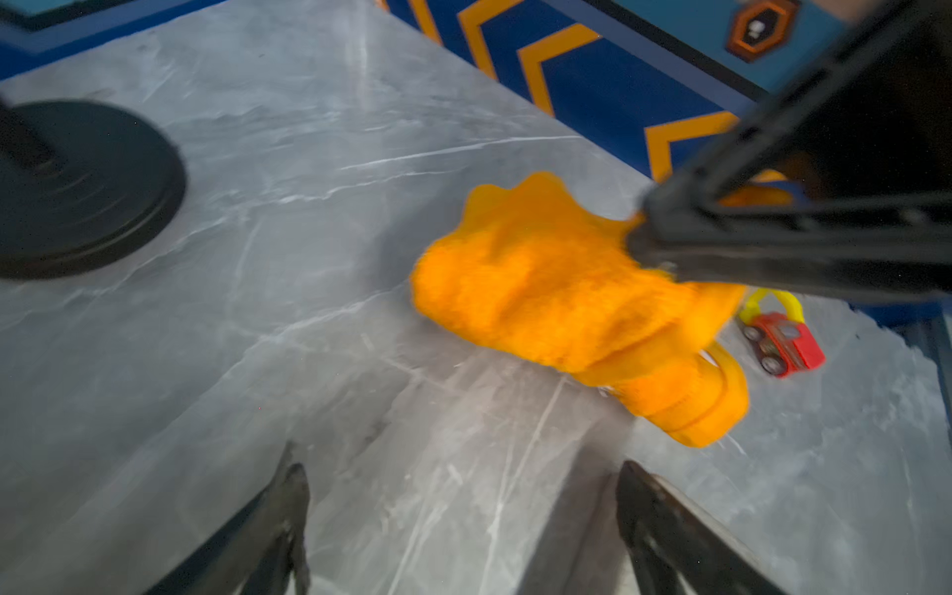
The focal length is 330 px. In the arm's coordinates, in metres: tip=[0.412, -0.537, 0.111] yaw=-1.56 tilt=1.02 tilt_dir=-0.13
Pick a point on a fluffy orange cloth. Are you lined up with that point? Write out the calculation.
Fluffy orange cloth: at (533, 281)
Where the gripper would land, going straight down: (429, 490)
Error right in the picture ≈ 0.036 m
Error up in the picture ≈ 0.078 m
Picture right, in the arm's axes = (cos(yaw), sin(yaw)) = (cos(-1.56), sin(-1.56)) = (0.011, -1.000)
Picture up, in the arm's axes = (-sin(yaw), cos(yaw)) = (1.000, 0.011)
Move = error right × picture right + error up × picture up = 0.036 × (0.011, -1.000) + 0.078 × (1.000, 0.011) = (0.078, -0.035) m
Goal = tip + move = (0.412, -0.537) + (0.078, -0.035) = (0.490, -0.572) m
Length of the move = √(0.078² + (-0.035)²) = 0.085 m
Lined up (within 0.02 m)? 0.085 ≥ 0.02, so no
